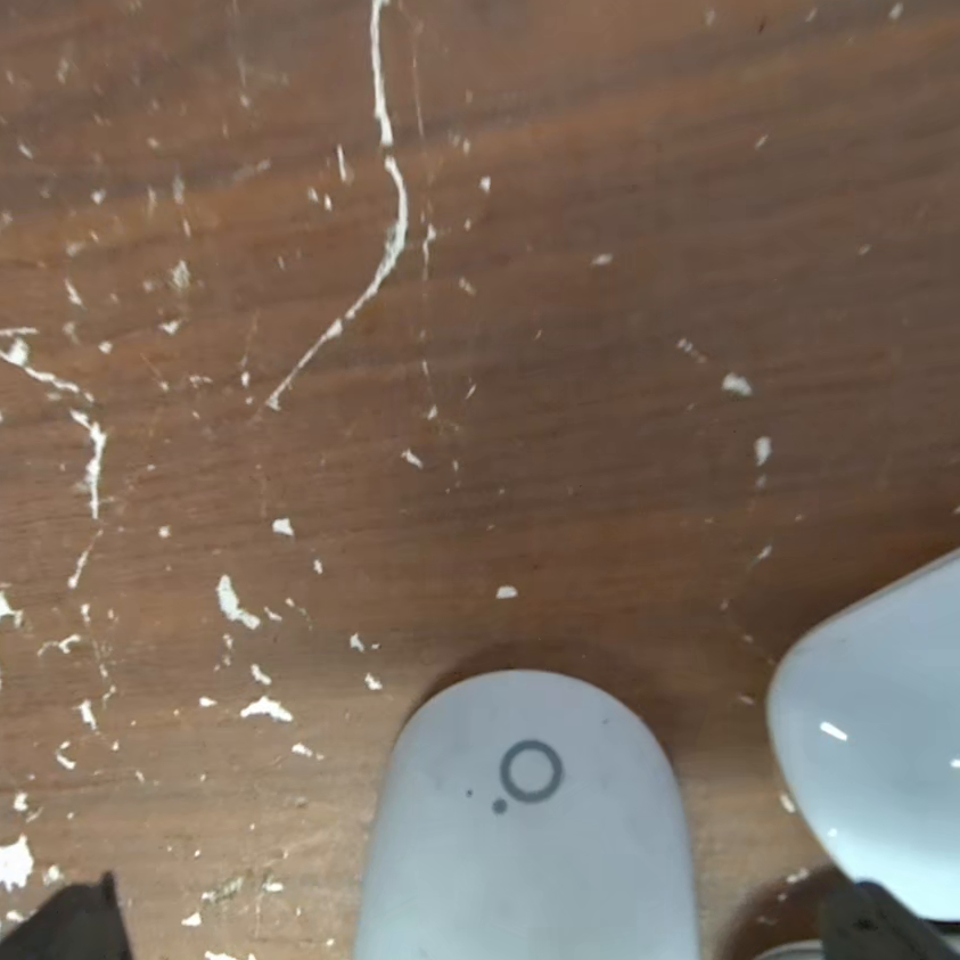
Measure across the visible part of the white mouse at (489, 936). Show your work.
Physical span ≈ 5.8 cm
Edge pixels: (357, 936), (698, 936)
Apparent span = 698 − 357 = 341 px
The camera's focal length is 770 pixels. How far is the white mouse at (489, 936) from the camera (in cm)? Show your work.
Distance from the camera = focal length × physical span ÷ apparent span = 770 × 5.8 ÷ 341 = 13.1 cm
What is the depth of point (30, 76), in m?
0.16
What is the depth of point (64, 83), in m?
0.16
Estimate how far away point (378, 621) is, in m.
0.16
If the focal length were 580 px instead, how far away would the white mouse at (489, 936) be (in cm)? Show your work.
Distance from the camera = focal length × physical span ÷ apparent span = 580 × 5.8 ÷ 341 = 9.9 cm
